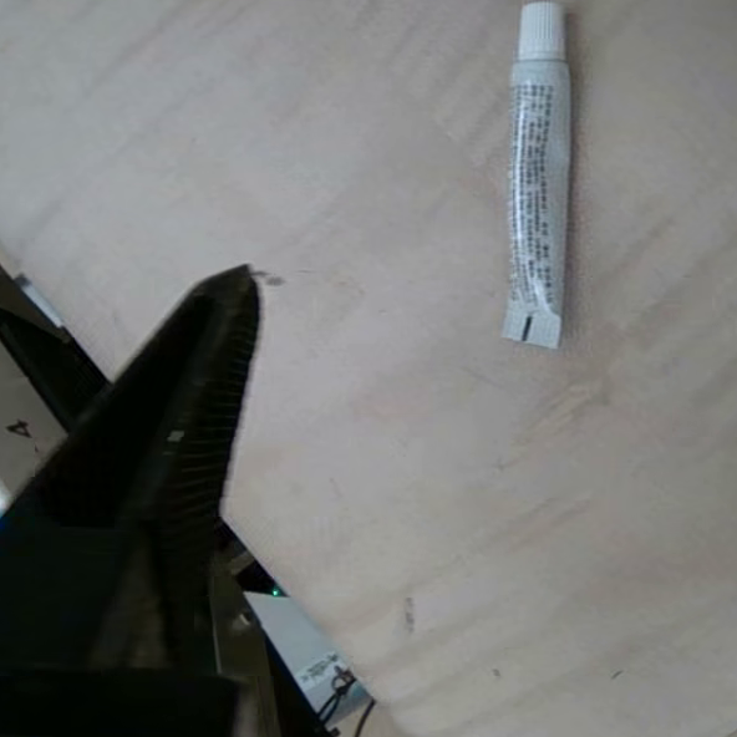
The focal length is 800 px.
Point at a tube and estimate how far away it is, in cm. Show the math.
Position in the image: (540, 171)
Edges: (533, 346), (545, 1)
Span in the image = sqrt((545 - 533)^2 + (346 - 1)^2) = 345 px
Actual span: about 7.5 cm
Depth = focal length * actual span / span in the image = 800 * 7.5 / 345 = 17.4 cm
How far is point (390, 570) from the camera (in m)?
0.21
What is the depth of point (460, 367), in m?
0.20
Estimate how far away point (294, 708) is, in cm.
41.1
